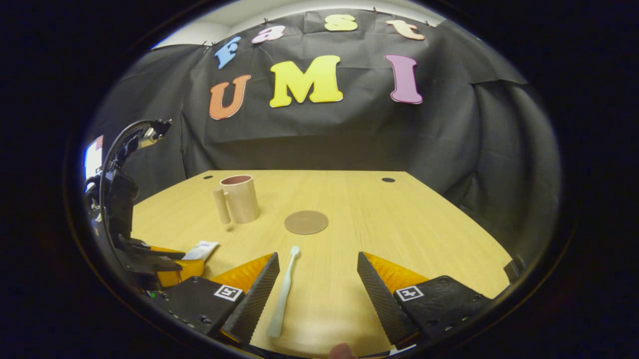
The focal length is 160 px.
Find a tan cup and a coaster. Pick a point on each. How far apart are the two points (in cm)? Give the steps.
Tan cup: pixel (236, 198), depth ≈ 28.2 cm
Coaster: pixel (305, 222), depth ≈ 31.5 cm
Gap across the image ≈ 14.6 cm
Depth gap = 31.5 - 28.2 = 3.3 cm
Total distance = sqrt(gap across the image^2 + depth gap^2) = sqrt(14.6^2 + 3.3^2) = 15.0 cm
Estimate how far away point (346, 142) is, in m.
0.659
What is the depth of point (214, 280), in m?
0.075
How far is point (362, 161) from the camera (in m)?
0.680
